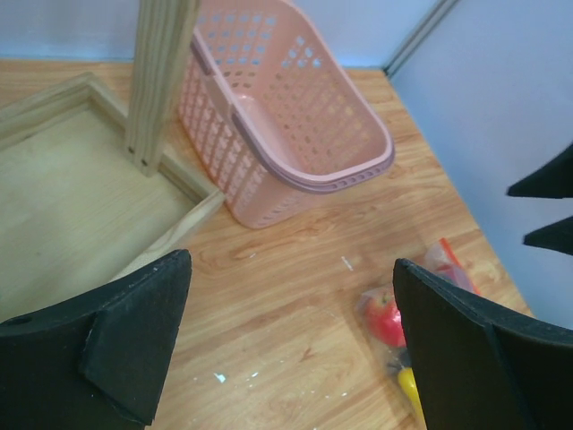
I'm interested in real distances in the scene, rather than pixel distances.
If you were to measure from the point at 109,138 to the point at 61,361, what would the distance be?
1.521ft

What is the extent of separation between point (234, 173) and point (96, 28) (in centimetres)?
30.5

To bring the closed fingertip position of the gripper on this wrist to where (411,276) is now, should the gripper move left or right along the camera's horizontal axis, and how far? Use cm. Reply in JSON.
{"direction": "right", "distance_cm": 4.3}

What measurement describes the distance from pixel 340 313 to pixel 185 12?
0.412 meters

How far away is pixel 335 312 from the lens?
50.4 centimetres

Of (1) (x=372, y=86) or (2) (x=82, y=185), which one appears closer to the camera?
(2) (x=82, y=185)

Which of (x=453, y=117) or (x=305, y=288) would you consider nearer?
(x=305, y=288)

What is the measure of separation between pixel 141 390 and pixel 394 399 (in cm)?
46.8

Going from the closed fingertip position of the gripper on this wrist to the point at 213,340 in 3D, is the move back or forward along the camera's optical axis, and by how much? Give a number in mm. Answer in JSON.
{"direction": "forward", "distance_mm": 266}

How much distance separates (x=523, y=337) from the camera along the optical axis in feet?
0.215

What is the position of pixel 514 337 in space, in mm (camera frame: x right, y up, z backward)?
(43, -23, -67)

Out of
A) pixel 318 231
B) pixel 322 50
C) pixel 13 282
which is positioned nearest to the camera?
pixel 13 282

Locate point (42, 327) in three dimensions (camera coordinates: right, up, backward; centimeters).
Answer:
(-4.8, -2.1, -6.7)

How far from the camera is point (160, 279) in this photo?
117 mm

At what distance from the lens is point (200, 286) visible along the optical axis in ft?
1.434

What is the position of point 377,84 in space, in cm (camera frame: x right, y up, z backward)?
(20.4, 31.9, -83.2)

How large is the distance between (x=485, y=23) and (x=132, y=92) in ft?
2.371

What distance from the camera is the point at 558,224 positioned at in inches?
14.07

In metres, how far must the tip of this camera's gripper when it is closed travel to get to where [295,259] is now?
0.368

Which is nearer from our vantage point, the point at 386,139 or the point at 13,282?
the point at 13,282

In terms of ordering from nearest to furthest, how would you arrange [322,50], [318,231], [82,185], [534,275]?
[82,185] < [322,50] < [318,231] < [534,275]

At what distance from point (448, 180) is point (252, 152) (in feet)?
1.878

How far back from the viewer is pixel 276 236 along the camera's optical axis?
0.519m

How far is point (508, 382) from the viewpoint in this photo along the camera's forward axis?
0.068 meters

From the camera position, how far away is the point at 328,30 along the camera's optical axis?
0.697 m

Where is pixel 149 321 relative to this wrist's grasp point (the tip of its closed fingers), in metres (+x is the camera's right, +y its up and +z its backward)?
(-0.043, -0.013, 0.042)

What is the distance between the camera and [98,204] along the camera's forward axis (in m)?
0.422
